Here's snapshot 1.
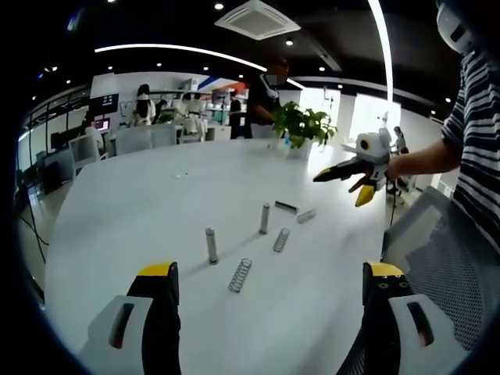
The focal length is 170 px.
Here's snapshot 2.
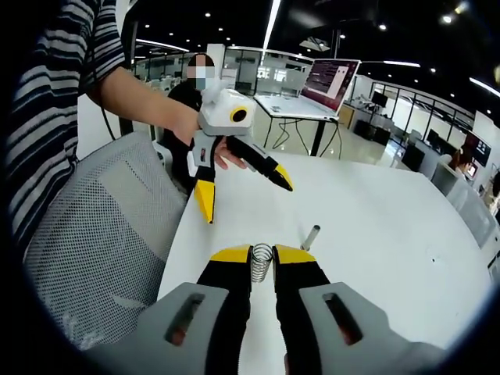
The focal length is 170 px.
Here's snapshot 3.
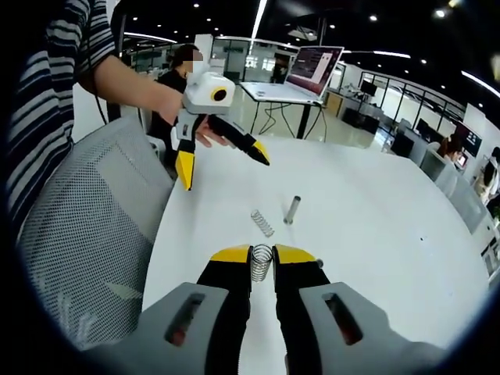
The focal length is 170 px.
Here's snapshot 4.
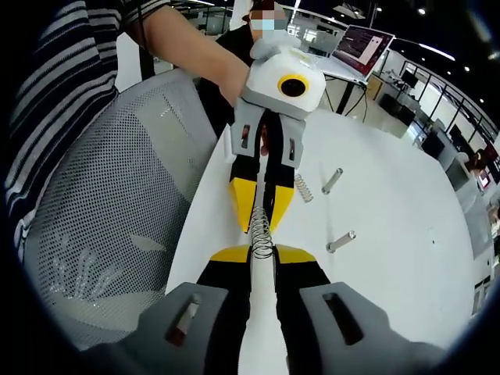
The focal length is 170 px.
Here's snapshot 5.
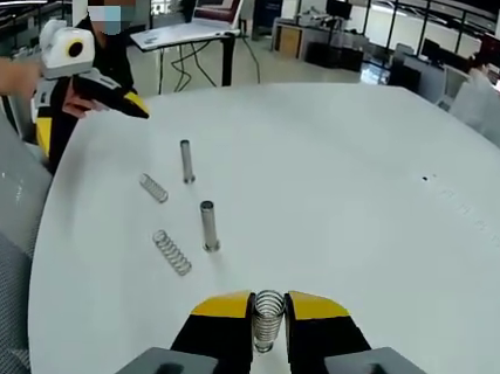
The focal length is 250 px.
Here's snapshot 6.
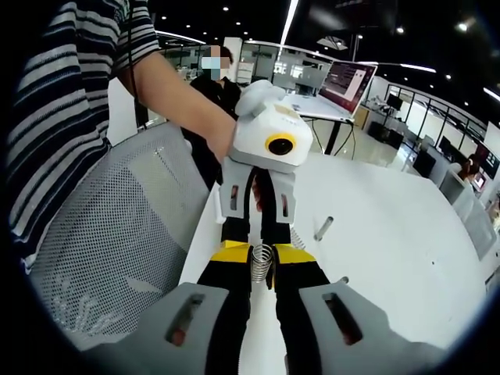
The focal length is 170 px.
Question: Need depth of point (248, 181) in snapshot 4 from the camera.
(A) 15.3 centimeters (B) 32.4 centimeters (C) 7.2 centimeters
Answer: A

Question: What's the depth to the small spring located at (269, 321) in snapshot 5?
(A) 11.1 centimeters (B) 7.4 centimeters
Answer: A

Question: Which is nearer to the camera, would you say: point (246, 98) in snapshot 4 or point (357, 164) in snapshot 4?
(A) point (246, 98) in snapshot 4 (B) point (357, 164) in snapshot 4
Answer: A

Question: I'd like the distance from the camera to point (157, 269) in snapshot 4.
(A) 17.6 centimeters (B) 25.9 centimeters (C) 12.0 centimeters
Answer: A

